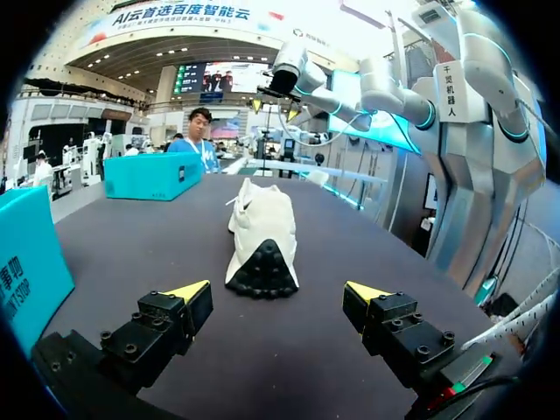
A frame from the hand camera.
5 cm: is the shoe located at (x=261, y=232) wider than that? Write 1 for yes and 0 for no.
1

